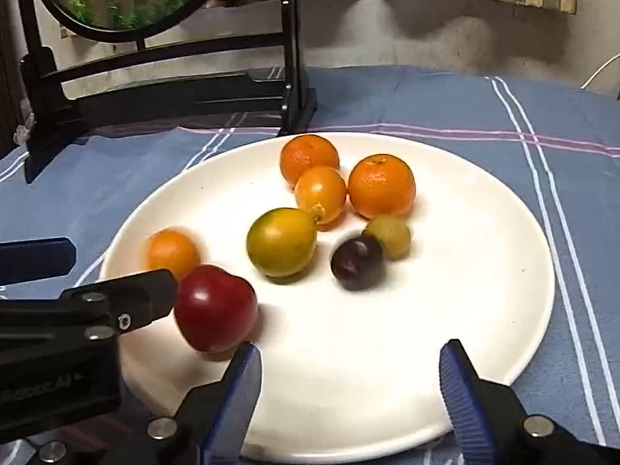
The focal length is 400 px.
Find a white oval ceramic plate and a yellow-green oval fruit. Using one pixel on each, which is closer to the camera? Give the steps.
White oval ceramic plate: pixel (348, 362), depth ≈ 18.9 cm
Yellow-green oval fruit: pixel (283, 237), depth ≈ 21.5 cm
Comparison: 18.9 < 21.5
Closer to the camera: white oval ceramic plate
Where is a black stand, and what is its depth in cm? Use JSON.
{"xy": [61, 119], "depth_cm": 40.8}
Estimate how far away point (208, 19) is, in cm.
92.7
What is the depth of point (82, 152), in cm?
39.6
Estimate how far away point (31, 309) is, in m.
0.07
